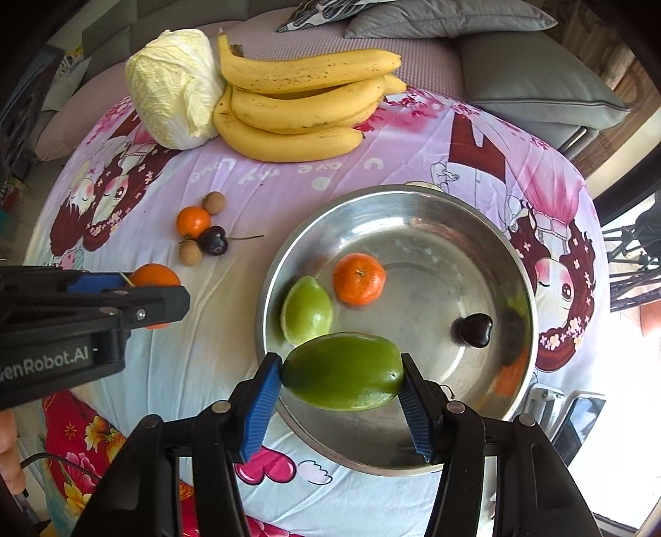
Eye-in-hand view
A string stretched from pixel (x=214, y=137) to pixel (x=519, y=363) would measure 42.0 centimetres.
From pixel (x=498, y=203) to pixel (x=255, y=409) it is 29.3 centimetres.
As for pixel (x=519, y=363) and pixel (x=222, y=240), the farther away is pixel (x=222, y=240).
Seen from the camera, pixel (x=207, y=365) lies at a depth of 19.8 centimetres.
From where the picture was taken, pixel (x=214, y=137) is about 26.0 centimetres away.
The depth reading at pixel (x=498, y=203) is 22.9 centimetres.
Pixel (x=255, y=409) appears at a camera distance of 7.9 centimetres.
